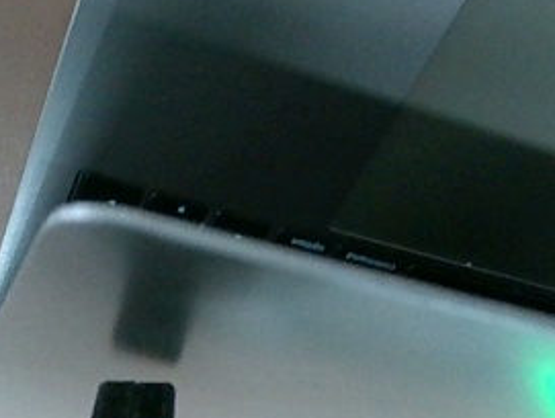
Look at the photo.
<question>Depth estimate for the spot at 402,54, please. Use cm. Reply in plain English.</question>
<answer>The z-distance from the camera to the spot at 402,54 is 19.5 cm.</answer>
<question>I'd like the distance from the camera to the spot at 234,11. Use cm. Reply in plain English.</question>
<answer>The spot at 234,11 appears at a camera distance of 18.2 cm.</answer>
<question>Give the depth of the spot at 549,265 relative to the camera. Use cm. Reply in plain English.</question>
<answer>Along the camera's viewing axis, the spot at 549,265 is 24.9 cm out.</answer>
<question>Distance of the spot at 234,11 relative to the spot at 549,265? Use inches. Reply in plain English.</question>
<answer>From the spot at 549,265 to the spot at 234,11 it is 5.1 in.</answer>
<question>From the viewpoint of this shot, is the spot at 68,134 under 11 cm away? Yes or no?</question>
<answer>no</answer>
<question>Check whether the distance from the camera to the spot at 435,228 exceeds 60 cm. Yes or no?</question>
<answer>no</answer>
